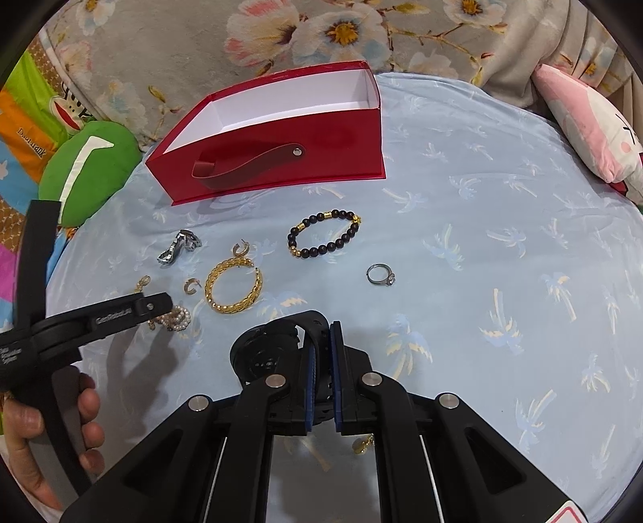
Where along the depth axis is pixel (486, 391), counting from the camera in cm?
Approx. 13.3 cm
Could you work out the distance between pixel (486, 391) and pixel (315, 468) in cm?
Approx. 12.9 cm
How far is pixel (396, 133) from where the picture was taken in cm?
Approx. 34.9 cm
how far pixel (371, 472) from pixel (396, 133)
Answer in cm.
Approx. 42.9 cm
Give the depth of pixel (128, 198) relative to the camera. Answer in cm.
Approx. 41.6 cm
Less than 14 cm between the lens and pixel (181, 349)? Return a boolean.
False
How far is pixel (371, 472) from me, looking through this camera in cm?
Approx. 11.9 cm
